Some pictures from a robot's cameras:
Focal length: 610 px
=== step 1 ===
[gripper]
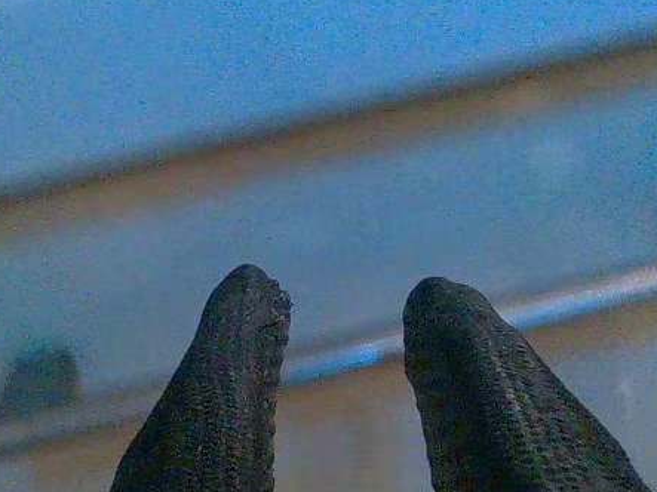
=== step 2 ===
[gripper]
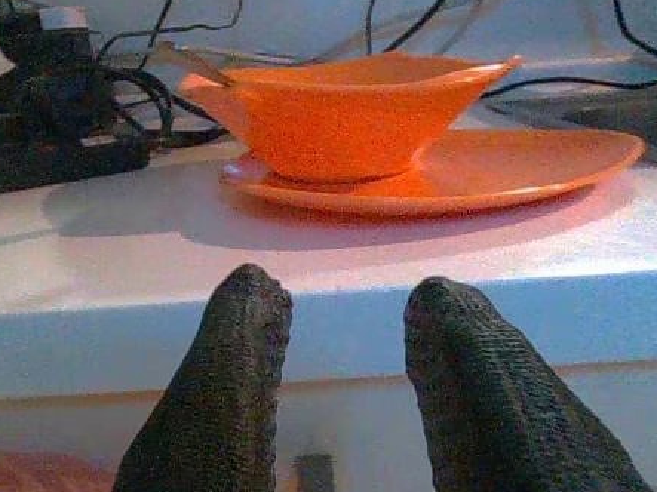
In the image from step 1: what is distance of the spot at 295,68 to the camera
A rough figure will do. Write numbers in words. One hundred thirty-one millimetres.
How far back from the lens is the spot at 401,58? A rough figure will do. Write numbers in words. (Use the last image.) Four hundred twenty-six millimetres.
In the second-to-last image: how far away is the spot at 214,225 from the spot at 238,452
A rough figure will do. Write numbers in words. Seventy-nine millimetres.
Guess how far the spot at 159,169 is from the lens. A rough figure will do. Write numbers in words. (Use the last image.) Three hundred ninety-three millimetres.
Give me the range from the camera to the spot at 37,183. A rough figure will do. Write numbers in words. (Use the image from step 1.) One hundred thirty-three millimetres.
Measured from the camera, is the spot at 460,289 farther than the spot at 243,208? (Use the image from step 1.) No.
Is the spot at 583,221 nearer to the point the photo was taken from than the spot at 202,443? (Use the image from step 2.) No.
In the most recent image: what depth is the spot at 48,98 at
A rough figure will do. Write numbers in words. Four hundred twelve millimetres.
